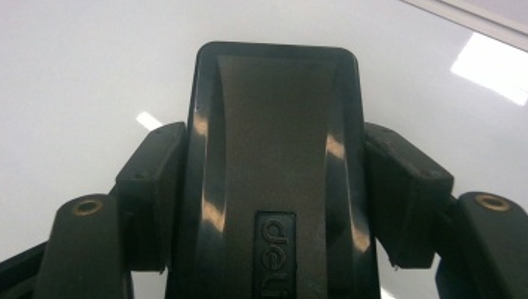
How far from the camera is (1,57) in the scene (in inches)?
7.21

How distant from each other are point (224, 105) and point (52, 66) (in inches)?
5.87

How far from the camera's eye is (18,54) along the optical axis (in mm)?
184

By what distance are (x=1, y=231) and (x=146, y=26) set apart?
0.437ft

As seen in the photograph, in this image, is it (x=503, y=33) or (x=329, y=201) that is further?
(x=503, y=33)

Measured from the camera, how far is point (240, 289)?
0.069 m

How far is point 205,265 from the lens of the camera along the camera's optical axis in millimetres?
71

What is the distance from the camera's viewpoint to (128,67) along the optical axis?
17.9 cm

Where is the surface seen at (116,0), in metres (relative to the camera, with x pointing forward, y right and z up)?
(0.204, -0.096, 0.097)

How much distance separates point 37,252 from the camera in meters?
0.063

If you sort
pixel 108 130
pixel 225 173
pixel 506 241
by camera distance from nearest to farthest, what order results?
1. pixel 506 241
2. pixel 225 173
3. pixel 108 130

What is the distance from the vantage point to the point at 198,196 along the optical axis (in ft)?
0.256

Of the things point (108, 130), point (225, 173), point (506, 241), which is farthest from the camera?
point (108, 130)

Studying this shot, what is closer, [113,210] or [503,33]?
[113,210]

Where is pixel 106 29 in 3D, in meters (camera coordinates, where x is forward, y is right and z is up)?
(0.193, -0.097, 0.074)

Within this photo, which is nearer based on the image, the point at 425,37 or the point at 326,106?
the point at 326,106

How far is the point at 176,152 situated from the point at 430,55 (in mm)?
157

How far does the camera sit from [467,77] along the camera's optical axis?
0.173 meters

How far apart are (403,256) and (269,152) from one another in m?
0.040

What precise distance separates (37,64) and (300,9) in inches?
6.23

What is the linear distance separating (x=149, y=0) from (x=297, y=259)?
0.642 feet

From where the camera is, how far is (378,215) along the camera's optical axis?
0.272 feet

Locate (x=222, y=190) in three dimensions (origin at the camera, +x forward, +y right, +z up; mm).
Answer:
(78, -10, -10)
